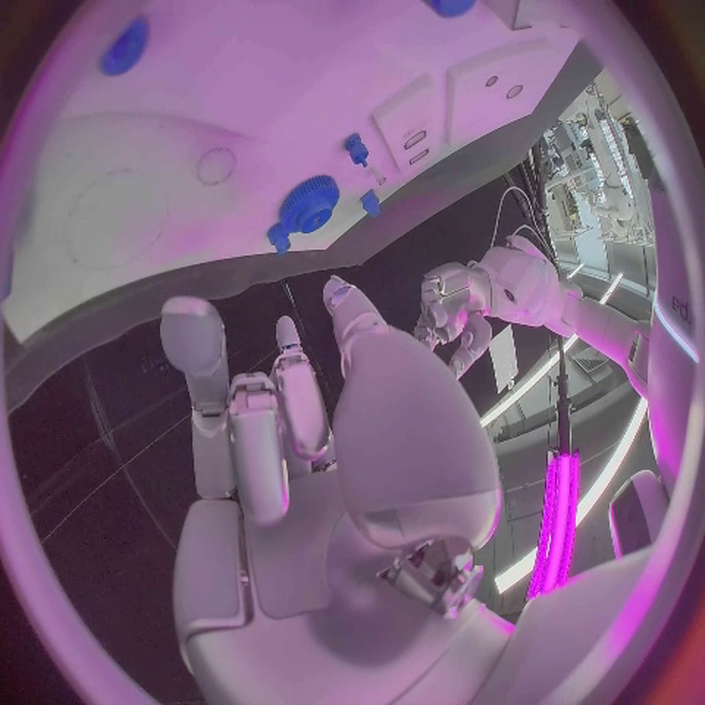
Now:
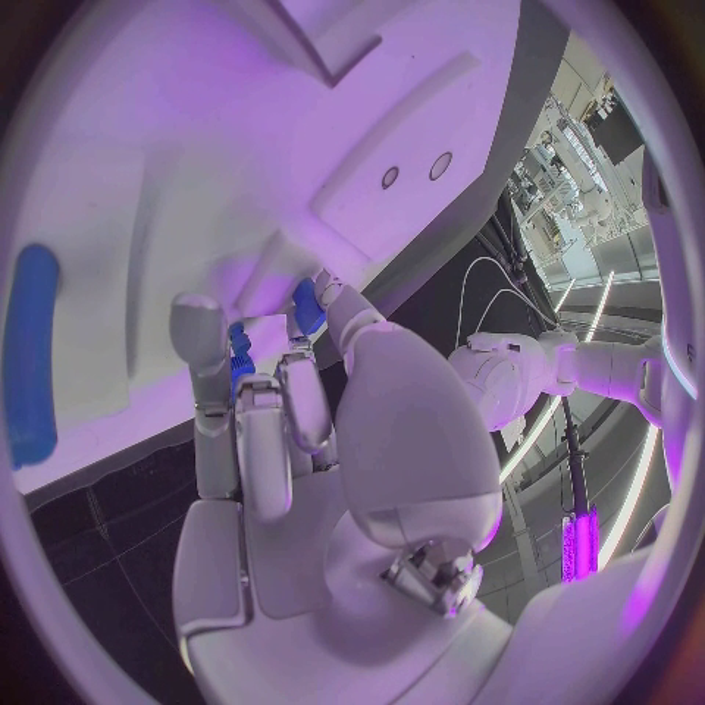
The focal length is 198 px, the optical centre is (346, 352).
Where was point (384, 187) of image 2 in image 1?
[484, 86]
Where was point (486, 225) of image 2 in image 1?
[514, 170]
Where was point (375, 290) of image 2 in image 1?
[426, 179]
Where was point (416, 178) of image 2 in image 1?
[499, 92]
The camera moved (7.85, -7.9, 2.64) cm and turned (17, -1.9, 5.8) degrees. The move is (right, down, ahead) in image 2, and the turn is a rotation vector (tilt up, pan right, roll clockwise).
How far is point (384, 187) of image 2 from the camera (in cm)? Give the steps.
Match in image 1: (484, 86)
Lens distortion: too large to triangulate
Estimated depth ≈ 9.8 cm
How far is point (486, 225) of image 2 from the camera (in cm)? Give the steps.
Match in image 1: (514, 170)
Lens distortion: too large to triangulate
Estimated depth ≈ 52.3 cm
